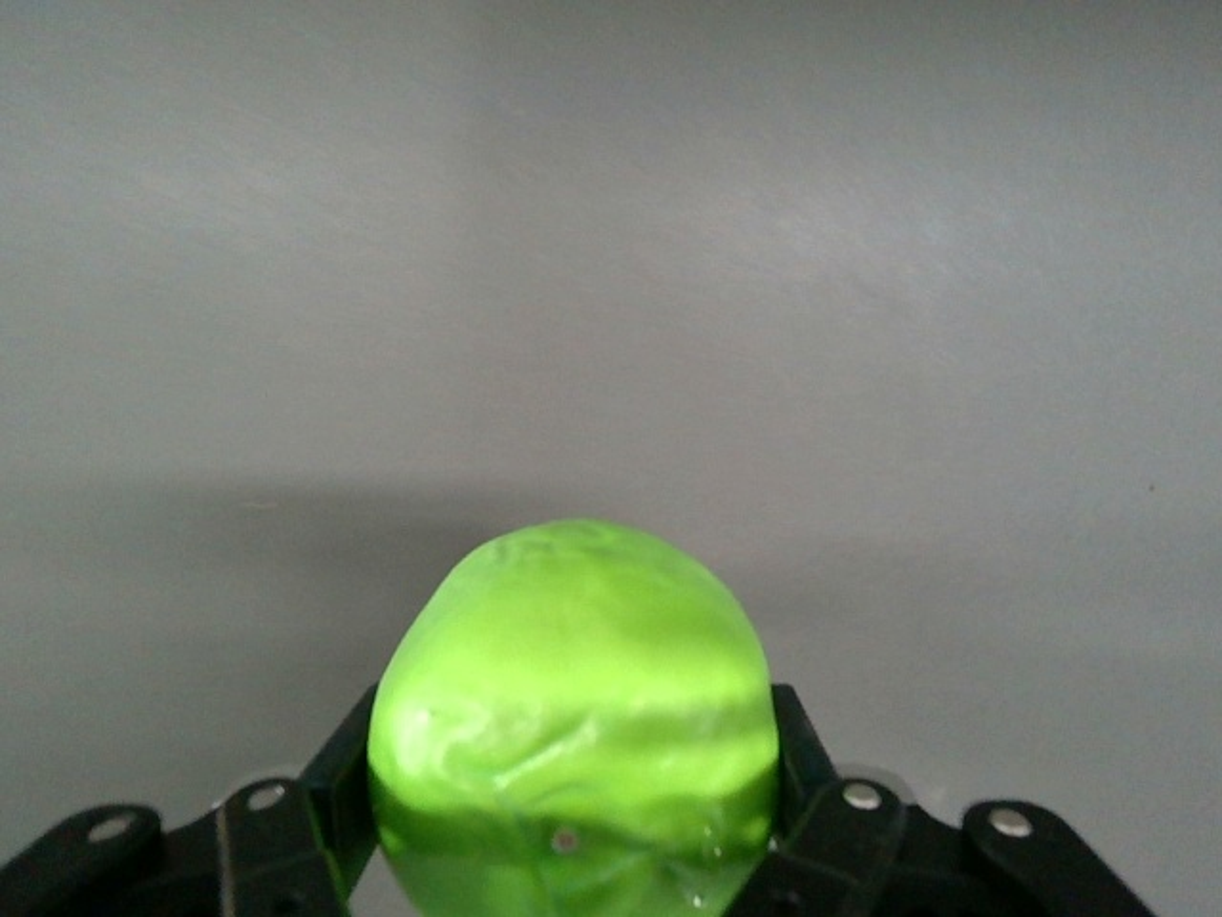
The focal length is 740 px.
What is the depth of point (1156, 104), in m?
0.26
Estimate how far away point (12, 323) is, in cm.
27.0
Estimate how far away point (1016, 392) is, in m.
0.28
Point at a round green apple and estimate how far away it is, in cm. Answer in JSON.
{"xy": [575, 726], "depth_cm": 11.2}
